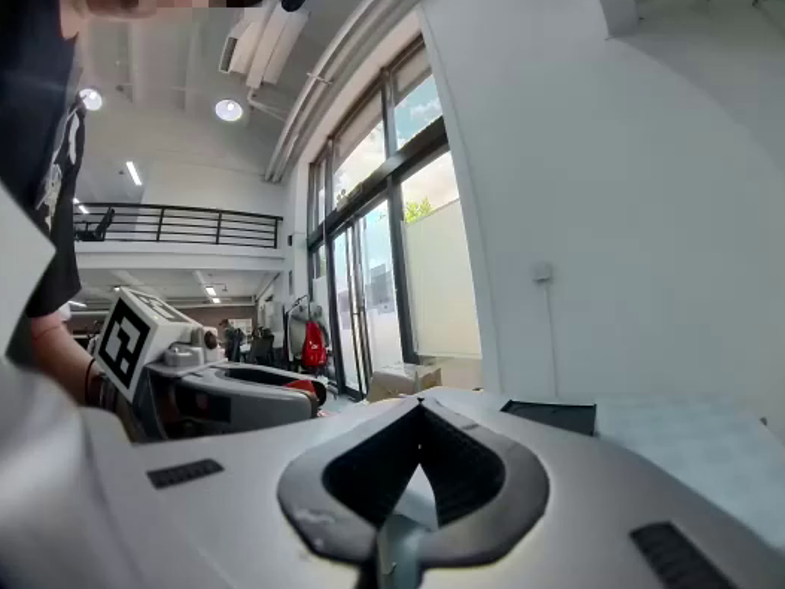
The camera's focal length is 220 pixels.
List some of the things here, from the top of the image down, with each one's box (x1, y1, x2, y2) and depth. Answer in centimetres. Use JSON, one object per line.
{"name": "red backpack", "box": [301, 321, 328, 368], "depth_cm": 273.2}
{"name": "cardboard box", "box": [366, 364, 441, 403], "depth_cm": 152.1}

